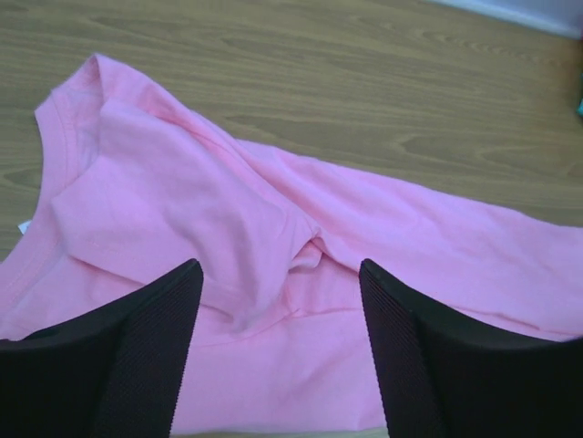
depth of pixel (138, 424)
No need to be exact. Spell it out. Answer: Nine centimetres.
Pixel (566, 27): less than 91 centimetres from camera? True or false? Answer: True.
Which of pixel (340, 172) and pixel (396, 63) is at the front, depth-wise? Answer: Pixel (340, 172).
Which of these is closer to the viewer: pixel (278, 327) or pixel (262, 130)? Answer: Pixel (278, 327).
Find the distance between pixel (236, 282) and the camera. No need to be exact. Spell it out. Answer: Twenty-seven centimetres.
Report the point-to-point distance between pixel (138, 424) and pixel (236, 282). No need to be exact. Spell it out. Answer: Eighteen centimetres.
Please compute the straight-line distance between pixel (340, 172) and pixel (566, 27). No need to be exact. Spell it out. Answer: Fifty-one centimetres.
